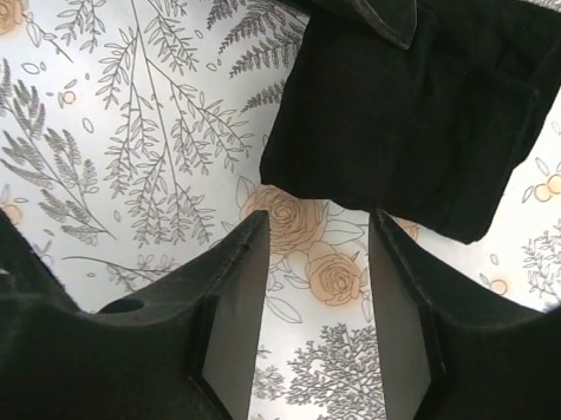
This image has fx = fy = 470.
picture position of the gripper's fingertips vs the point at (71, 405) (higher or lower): Higher
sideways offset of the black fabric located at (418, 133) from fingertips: Right: 4.5 cm
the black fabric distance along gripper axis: 6.5 cm
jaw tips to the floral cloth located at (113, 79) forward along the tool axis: 9.5 cm
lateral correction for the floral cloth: Left: 10.2 cm
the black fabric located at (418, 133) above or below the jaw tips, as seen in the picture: Above
